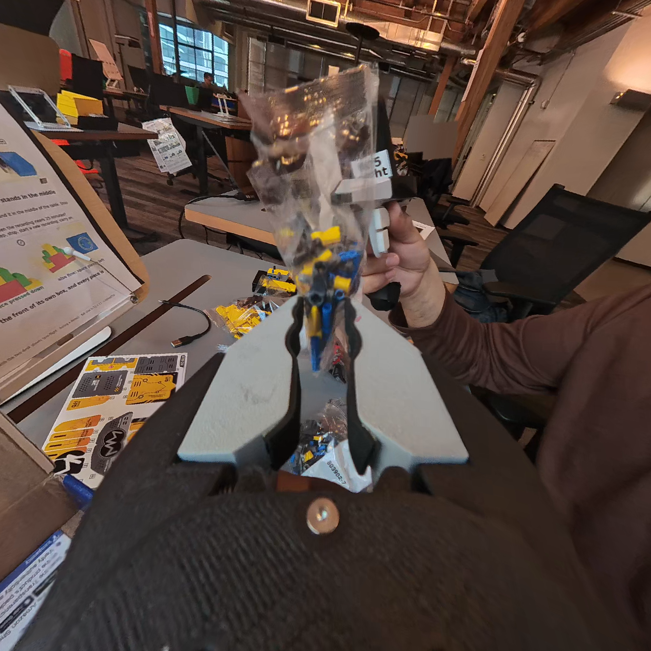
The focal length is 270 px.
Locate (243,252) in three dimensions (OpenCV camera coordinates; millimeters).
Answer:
(-279, -247, 927)

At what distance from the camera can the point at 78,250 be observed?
0.356m

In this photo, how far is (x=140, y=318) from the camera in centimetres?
47.9

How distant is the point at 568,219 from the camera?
1.097 meters

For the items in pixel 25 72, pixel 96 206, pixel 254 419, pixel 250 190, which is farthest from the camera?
pixel 25 72

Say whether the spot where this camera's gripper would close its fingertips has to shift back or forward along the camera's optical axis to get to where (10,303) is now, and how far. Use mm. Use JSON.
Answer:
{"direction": "forward", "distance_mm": 130}

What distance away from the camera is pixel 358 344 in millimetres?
100

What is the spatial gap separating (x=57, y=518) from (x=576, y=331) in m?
0.606

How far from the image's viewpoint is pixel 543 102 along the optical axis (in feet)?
15.978

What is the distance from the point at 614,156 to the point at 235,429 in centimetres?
669.5

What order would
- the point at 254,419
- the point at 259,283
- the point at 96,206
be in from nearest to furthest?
the point at 254,419, the point at 96,206, the point at 259,283

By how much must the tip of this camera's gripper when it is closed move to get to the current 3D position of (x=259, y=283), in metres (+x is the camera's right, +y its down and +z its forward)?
(-0.146, -0.078, 0.451)

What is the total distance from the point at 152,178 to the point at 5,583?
416.4 centimetres

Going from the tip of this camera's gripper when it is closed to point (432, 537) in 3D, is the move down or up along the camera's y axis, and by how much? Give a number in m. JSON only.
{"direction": "down", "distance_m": 0.052}

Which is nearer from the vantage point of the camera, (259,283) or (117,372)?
(117,372)

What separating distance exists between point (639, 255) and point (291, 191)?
20.929 ft

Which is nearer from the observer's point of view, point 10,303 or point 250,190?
point 10,303

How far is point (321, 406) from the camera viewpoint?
40.9 centimetres

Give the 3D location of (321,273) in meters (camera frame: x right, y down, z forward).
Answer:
(-0.002, -0.024, 0.123)

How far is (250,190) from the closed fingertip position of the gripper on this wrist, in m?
0.867

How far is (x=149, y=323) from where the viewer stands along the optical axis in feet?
1.548

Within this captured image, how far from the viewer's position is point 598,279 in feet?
12.175

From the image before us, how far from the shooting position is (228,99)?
3430 mm

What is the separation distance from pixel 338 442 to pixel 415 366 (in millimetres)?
285

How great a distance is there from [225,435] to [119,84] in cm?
673.9

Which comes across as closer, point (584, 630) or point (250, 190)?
point (584, 630)

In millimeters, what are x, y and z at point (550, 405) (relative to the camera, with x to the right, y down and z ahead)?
(392, 139, 477)
